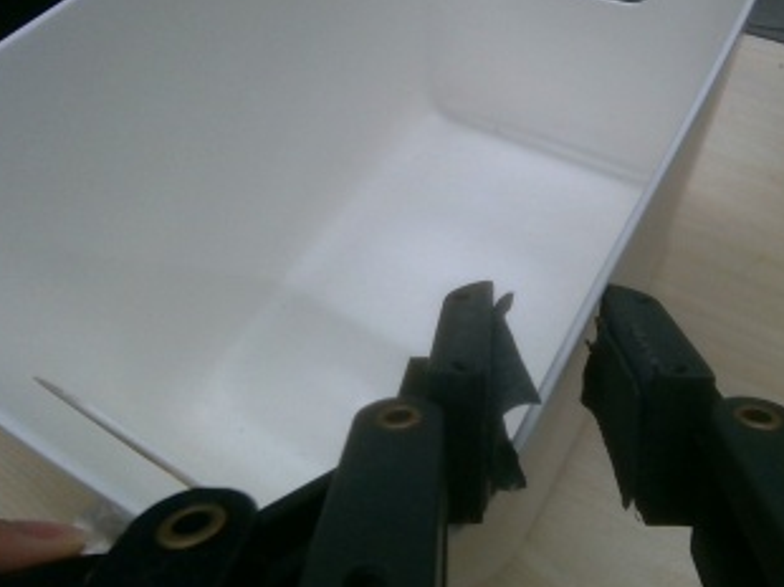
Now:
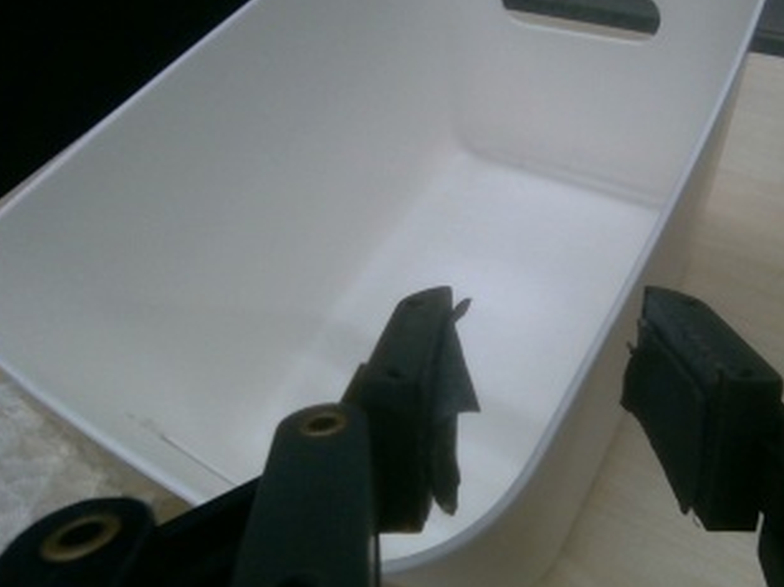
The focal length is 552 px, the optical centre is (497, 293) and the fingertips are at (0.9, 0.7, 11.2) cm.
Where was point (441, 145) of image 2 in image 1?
[412, 104]
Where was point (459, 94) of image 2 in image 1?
[434, 51]
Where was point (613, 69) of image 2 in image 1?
[601, 34]
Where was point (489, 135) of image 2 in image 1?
[465, 97]
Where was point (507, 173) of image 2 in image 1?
[482, 139]
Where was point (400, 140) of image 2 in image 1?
[370, 96]
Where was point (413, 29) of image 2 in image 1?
out of view
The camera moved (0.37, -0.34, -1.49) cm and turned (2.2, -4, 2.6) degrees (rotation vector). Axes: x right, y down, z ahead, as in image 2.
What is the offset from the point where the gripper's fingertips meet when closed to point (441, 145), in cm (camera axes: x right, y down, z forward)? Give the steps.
Match in image 1: (412, 104)
Lens distortion: small, but the parallax is too slight for a reliable depth
Depth by eye ≈ 35.6 cm
Right of the camera = (x - centre x) * depth / focal length = (441 - 497) * 35.6 / 552 = -3.6 cm
Down from the camera = (y - centre y) * depth / focal length = (145 - 293) * 35.6 / 552 = -9.5 cm
Offset = (right, down, depth) - fingertips = (-3.6, -9.5, 35.6) - (0.9, 0.7, 11.2) = (-4.5, -10.2, 24.4) cm
Between the fingers? no
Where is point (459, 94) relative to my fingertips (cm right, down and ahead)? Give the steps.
Match in image 1: (434, 51)
Lens distortion: small
Without the rotation = (434, 51) rotated by (-2.2, 4, -2.6) degrees = (463, 79)
Shift in y = 79 - 94 = -15 px
Pixels from centre = 79 - 293 = -214 px
Depth = (focal length * move down - pixels from centre * move ahead) / shift = (552 * (-0.34) - (-214) * (-1.49)) / (-15) = (-187.68 - 318.86) / (-15) = -506.54 / (-15) = 33.8 cm
Right of the camera = (x - centre x) * depth / focal length = (459 - 497) * 33.8 / 552 = -2.3 cm
Down from the camera = (y - centre y) * depth / focal length = (94 - 293) * 33.8 / 552 = -12.2 cm
Offset = (right, down, depth) - fingertips = (-2.3, -12.2, 33.8) - (0.9, 0.7, 11.2) = (-3.2, -12.9, 22.6) cm
Between the fingers? no
